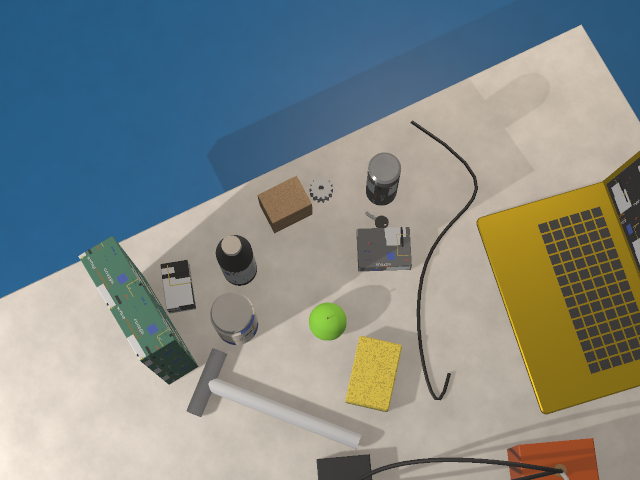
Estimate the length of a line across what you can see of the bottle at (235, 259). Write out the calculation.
True size ≈ 5.5 cm
Edge pixels: (220, 266), (252, 253)
Size in the image = √((252 − 220)² + (266 − 253)²) = 35 px
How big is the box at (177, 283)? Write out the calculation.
True size ≈ 8.2 cm
Edge pixels: (174, 262), (181, 311)
Size in the image = √((181 − 174)² + (311 − 262)²) = 49 px
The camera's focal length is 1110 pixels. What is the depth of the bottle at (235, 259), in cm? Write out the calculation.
Depth = focal length × true size / size in the image = 1110 × 5.5 / 35 = 174.4 cm
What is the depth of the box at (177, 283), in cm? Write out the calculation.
Depth = focal length × true size / size in the image = 1110 × 8.2 / 49 = 185.8 cm
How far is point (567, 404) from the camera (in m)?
1.792
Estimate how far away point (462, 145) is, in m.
1.915
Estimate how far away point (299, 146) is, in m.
2.842
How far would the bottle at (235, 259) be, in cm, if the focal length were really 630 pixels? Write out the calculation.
Depth = focal length × true size / size in the image = 630 × 5.5 / 35 = 99.0 cm
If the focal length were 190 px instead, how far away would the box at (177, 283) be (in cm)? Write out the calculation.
Depth = focal length × true size / size in the image = 190 × 8.2 / 49 = 31.8 cm
